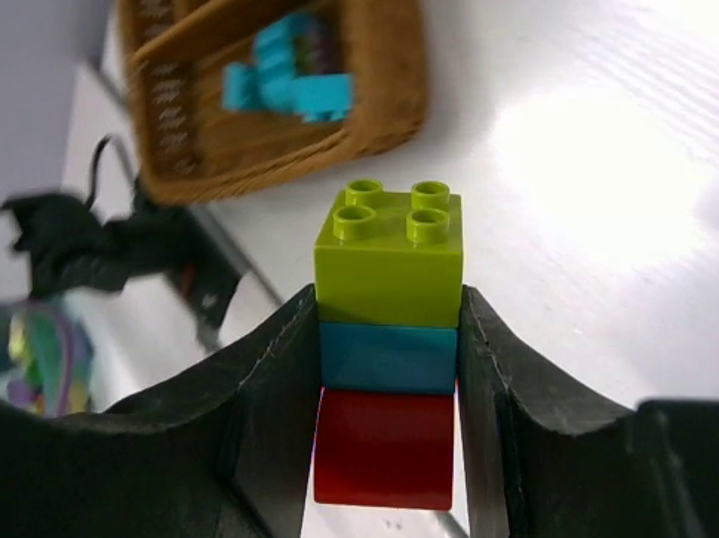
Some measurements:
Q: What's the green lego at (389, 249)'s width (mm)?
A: Around 31 mm
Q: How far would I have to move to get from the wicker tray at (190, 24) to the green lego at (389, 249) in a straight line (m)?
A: Around 0.366 m
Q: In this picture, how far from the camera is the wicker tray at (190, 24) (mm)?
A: Around 417 mm
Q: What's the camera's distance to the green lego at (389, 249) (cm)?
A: Around 12.2 cm
